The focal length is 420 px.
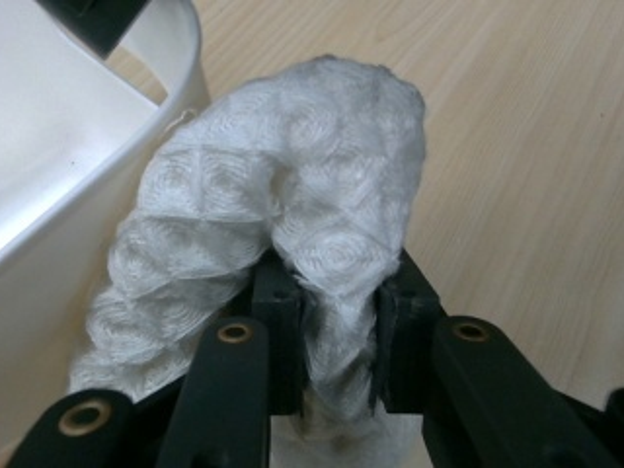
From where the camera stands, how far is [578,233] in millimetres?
231

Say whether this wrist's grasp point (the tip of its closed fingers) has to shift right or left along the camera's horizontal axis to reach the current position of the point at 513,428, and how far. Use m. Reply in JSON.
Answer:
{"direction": "right", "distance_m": 0.020}

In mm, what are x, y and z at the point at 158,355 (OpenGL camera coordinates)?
(-34, -27, -93)

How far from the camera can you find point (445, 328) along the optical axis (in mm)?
73

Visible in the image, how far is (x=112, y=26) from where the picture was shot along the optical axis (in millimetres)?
102

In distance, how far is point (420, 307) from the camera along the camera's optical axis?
7.8 cm

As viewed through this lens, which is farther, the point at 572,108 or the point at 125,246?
the point at 572,108

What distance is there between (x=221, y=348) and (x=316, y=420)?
0.032 m

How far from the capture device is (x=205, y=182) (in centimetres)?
8.3

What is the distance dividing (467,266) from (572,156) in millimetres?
100

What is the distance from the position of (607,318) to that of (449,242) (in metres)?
0.081

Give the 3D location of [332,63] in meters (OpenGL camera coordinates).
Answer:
(0.004, 0.036, -0.089)

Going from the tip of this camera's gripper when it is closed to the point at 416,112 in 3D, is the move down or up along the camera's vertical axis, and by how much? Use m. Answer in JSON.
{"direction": "up", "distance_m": 0.033}

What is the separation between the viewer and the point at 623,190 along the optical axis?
0.799 feet

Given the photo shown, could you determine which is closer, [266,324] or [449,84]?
[266,324]

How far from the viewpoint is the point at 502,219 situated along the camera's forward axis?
23.5 cm

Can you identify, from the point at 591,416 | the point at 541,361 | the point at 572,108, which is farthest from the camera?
the point at 572,108

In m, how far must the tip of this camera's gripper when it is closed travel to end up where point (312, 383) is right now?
0.037

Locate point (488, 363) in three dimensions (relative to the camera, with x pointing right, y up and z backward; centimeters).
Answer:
(2.6, -1.9, -6.4)

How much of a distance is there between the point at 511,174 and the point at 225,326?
0.224 m

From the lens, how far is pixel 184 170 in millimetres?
84

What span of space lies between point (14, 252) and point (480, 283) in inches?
7.88

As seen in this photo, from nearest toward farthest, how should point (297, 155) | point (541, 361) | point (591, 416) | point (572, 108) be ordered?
1. point (591, 416)
2. point (297, 155)
3. point (541, 361)
4. point (572, 108)

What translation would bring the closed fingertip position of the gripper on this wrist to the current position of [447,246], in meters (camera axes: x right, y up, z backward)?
(0.067, 0.001, -0.114)

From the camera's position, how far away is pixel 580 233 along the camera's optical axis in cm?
23.1

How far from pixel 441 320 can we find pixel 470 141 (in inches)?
8.27
